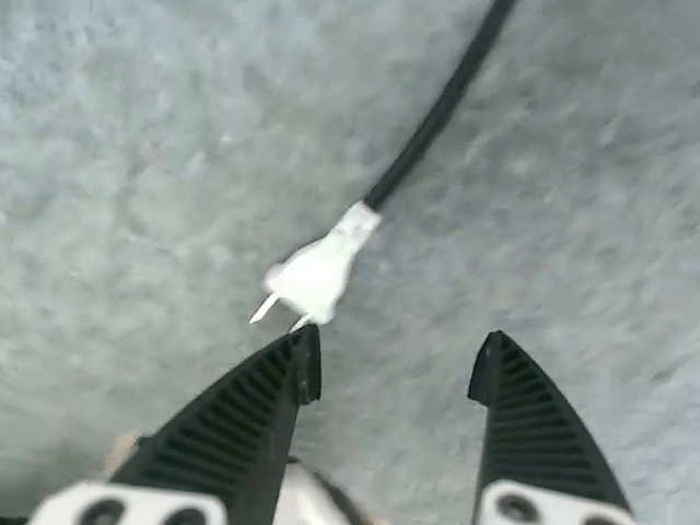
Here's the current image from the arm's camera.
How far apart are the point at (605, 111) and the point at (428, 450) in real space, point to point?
5.3 in
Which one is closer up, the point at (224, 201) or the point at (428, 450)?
the point at (224, 201)
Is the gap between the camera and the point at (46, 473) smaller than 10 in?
yes
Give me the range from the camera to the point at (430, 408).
7.3 in
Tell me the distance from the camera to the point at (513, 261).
6.5 in
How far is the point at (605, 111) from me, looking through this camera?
5.8 in
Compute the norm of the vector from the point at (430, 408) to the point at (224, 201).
4.2 in
